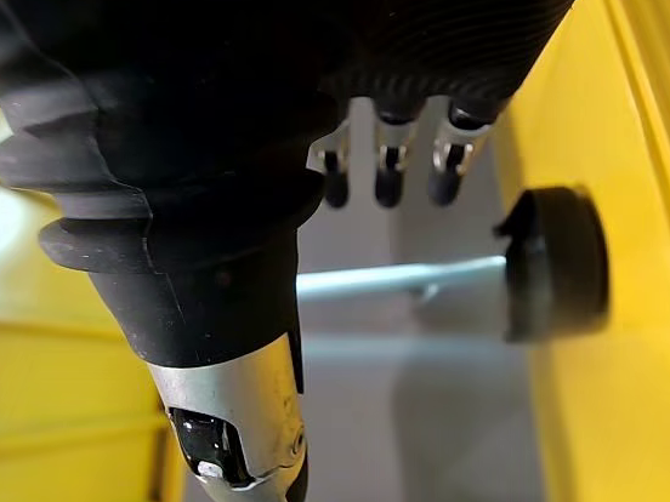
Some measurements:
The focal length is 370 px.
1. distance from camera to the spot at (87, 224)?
about 6.5 centimeters
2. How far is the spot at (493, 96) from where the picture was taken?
about 10.8 centimeters
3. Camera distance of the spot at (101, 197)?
about 6.2 centimeters
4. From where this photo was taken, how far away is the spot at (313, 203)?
about 7.5 centimeters
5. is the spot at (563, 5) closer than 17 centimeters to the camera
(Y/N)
Y
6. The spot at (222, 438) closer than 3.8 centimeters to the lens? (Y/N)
N
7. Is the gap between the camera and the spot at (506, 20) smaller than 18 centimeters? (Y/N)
Y
